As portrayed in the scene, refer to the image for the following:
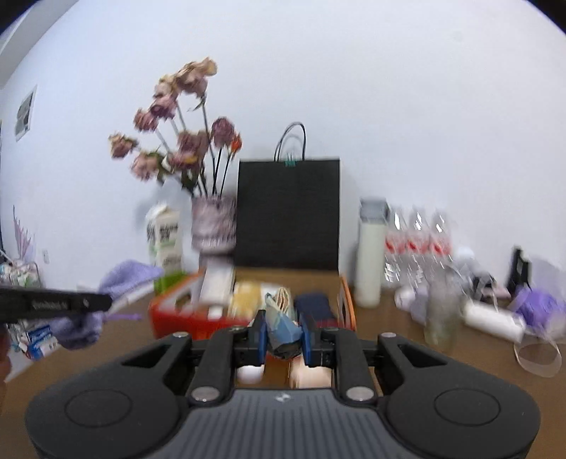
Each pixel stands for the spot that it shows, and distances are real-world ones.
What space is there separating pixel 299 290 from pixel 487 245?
0.559 meters

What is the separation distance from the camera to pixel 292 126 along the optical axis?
64.1 centimetres

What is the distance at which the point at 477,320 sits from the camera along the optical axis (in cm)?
41.5

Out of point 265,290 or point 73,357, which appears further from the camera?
point 265,290

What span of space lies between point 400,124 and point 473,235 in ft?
1.197

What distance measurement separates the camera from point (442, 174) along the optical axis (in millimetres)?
581

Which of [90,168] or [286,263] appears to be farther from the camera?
[90,168]

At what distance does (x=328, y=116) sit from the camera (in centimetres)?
61.6

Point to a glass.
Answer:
(440, 314)

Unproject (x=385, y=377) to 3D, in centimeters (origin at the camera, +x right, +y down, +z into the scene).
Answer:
(3.3, 4.0, 7.4)

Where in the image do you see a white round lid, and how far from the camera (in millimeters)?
[249,373], 328 millimeters

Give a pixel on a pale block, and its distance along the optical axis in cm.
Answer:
(313, 376), 29.7 cm

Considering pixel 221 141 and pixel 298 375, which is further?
pixel 221 141

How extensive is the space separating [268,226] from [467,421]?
59.3cm

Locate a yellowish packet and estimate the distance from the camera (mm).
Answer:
(246,295), 496 mm

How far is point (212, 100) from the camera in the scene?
67.0 centimetres

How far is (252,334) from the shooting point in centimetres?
10.2

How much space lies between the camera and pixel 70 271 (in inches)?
40.43

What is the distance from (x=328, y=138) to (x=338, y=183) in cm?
17.4

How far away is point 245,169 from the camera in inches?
23.88

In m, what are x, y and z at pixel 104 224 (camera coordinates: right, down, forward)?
(-0.731, -0.125, 0.886)

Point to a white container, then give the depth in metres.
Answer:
(218, 282), 0.543 metres
